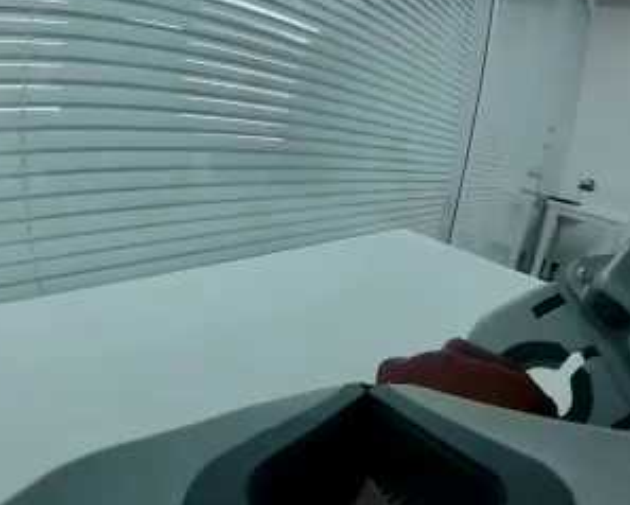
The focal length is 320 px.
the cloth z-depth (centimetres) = 14
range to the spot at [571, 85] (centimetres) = 157
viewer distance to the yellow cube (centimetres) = Yellow cube not visible
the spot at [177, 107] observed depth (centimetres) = 35
